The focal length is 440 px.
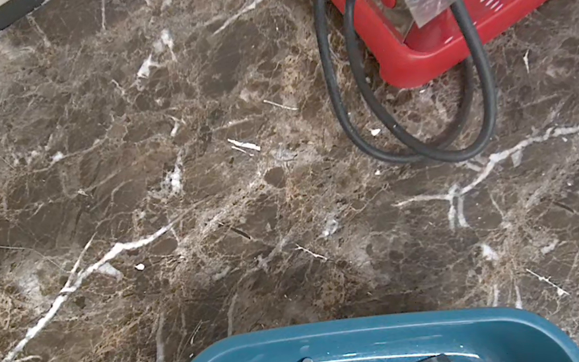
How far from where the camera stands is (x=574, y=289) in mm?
334

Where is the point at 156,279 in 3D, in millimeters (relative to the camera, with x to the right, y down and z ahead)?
(-100, 70, 320)

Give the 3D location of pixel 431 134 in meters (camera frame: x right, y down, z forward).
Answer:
(0.110, -0.031, 0.363)

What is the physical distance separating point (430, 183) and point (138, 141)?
229 millimetres

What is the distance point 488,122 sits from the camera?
0.270m

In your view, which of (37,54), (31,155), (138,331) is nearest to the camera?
(138,331)

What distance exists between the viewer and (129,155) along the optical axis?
0.347m

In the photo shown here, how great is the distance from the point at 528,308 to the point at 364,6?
0.238 m

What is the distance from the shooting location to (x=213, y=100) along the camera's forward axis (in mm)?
363

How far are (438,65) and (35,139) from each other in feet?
1.025

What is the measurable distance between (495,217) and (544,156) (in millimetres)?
62

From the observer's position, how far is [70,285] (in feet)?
1.031

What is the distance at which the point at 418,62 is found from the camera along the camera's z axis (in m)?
0.341

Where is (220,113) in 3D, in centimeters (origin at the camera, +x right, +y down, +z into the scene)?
(-5.6, -4.7, 36.0)

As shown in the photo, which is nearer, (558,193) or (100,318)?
(100,318)

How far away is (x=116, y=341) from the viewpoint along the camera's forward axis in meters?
0.305

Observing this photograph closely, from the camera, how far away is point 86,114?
0.354m

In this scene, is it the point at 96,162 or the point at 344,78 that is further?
the point at 344,78

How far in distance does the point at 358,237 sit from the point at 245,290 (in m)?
0.093

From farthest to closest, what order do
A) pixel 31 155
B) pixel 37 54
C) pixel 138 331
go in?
pixel 37 54
pixel 31 155
pixel 138 331

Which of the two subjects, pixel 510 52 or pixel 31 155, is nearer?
pixel 31 155

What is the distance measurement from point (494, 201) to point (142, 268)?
272 mm

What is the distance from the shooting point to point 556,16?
0.398 metres
